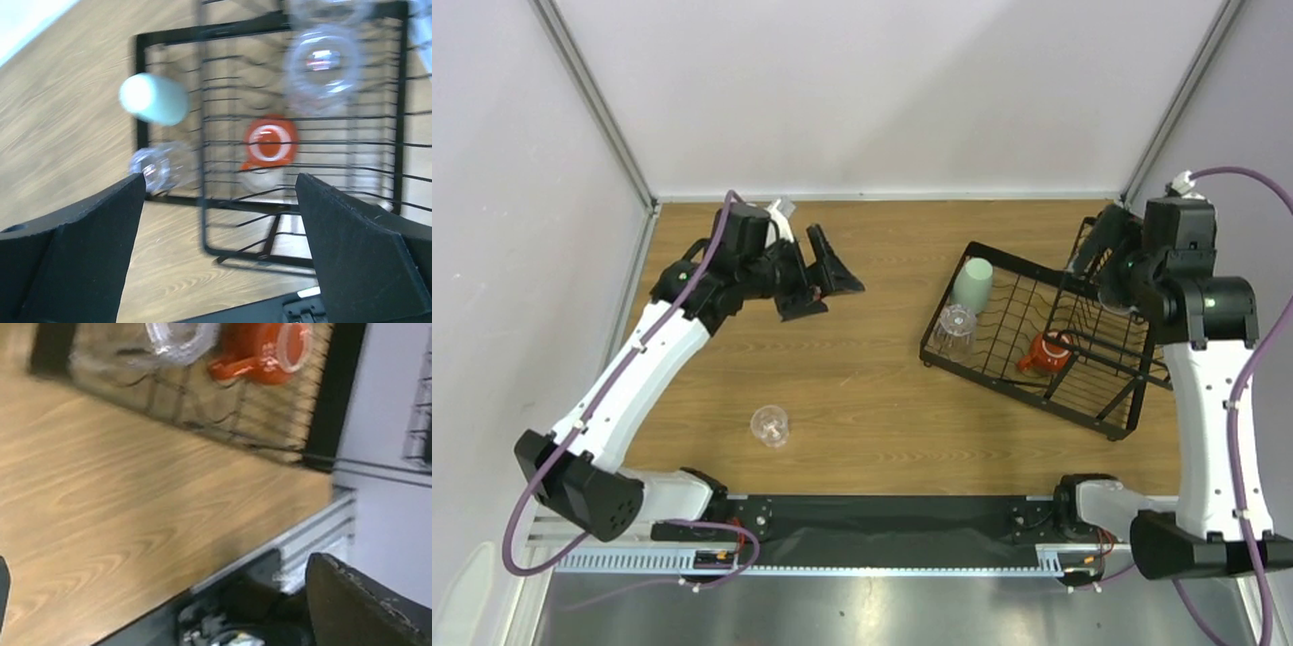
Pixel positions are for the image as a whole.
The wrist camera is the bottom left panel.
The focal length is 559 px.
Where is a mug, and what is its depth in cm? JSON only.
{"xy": [268, 340], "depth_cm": 50.2}
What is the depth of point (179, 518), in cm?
58.0
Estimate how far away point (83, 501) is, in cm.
48.3
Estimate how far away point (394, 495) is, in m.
0.822
